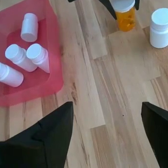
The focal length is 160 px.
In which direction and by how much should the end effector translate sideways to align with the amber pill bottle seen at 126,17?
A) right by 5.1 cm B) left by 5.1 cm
A
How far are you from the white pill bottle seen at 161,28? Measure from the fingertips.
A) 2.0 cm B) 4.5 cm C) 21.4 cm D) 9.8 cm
C
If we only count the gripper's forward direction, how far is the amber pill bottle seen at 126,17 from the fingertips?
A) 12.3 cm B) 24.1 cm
B
